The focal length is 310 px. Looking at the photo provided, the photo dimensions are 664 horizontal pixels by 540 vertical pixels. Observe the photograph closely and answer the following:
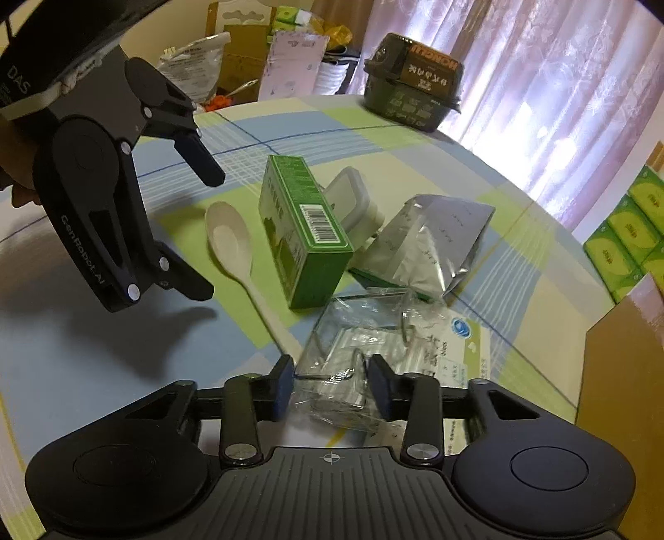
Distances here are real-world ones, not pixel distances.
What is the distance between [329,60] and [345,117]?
3.401 feet

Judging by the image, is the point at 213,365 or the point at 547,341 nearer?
the point at 213,365

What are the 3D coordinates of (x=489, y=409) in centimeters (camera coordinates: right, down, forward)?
(4.1, 3.2, 6.9)

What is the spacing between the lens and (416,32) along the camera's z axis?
1.088 m

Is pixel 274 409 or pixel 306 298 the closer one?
pixel 274 409

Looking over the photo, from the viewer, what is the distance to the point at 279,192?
211mm

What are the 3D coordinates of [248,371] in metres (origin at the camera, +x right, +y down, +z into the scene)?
(-0.049, 0.050, 0.176)

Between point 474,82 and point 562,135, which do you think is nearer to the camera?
point 562,135

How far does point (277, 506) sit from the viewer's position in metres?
0.042

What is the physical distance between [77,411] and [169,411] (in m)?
0.122

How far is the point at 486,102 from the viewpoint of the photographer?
1130 millimetres

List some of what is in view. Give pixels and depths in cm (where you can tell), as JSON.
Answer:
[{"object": "white lidded tub", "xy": [352, 199], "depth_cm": 22.7}, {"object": "dark lidded food tub", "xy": [414, 83], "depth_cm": 47.2}, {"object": "silver foil pouch", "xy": [436, 245], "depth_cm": 23.1}, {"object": "green medicine box", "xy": [303, 233], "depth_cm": 18.3}, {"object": "open cardboard box", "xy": [622, 352]}, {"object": "printed leaflet", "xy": [460, 336], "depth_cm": 20.9}]

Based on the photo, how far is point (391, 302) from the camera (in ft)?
0.620

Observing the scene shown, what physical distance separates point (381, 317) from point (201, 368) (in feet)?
0.352

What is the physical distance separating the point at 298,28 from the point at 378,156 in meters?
1.153

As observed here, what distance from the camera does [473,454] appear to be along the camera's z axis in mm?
52

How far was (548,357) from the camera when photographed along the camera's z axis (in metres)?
0.261

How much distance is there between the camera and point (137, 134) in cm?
12.8
